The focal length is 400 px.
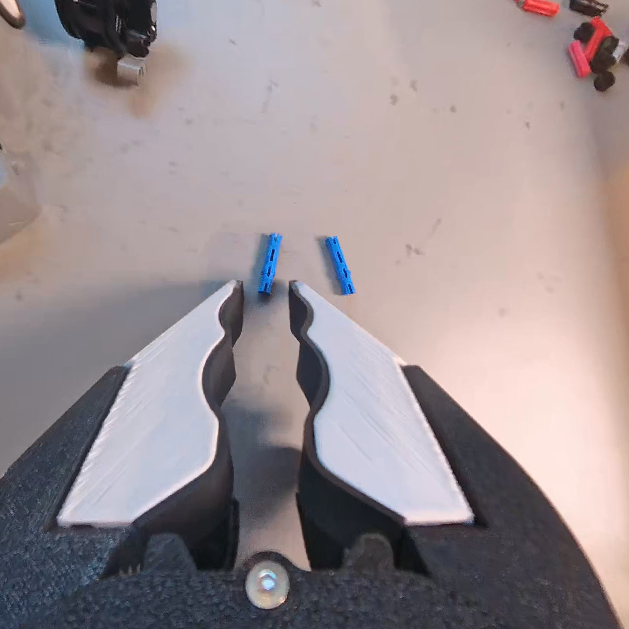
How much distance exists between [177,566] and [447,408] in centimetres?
5.9

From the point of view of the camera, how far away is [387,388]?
0.296 ft

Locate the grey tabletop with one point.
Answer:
(362, 137)

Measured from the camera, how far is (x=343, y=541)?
0.074m

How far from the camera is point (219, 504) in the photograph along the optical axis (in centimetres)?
7.1

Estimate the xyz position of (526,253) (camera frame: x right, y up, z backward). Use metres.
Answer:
(0.089, 0.026, -0.184)

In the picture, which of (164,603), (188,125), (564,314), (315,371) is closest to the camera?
(164,603)

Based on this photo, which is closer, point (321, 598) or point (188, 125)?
point (321, 598)

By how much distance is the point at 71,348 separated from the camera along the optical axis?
0.449 ft

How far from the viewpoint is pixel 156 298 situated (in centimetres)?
14.7

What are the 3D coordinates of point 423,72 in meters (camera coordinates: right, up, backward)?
(0.046, 0.107, -0.188)

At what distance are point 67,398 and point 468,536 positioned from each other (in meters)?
0.133

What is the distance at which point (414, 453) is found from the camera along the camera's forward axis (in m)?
0.076

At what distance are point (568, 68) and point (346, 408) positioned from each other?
0.211 meters

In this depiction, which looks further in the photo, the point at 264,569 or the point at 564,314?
the point at 564,314

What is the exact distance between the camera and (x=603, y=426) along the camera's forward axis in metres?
0.178

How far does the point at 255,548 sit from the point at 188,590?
104mm

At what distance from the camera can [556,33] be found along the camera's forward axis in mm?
206
